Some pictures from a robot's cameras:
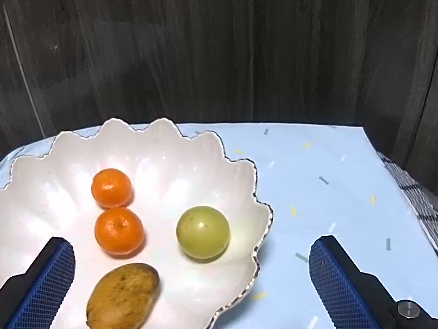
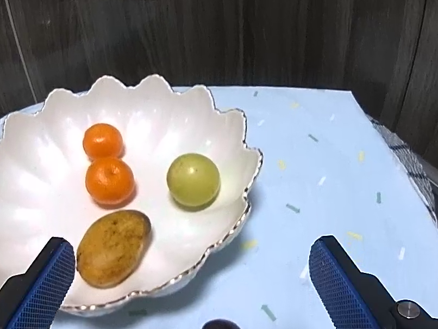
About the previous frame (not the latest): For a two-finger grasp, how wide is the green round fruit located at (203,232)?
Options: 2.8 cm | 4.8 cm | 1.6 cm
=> 4.8 cm
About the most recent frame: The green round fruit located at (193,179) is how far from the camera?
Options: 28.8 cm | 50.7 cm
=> 28.8 cm
